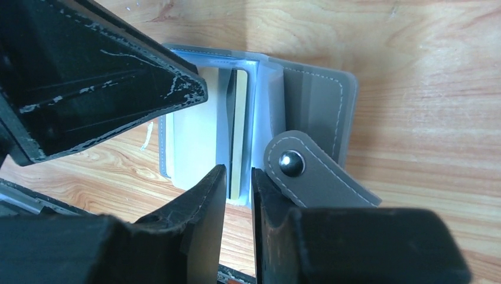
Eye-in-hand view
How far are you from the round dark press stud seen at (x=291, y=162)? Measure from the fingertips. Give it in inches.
Approximately 2.5 in
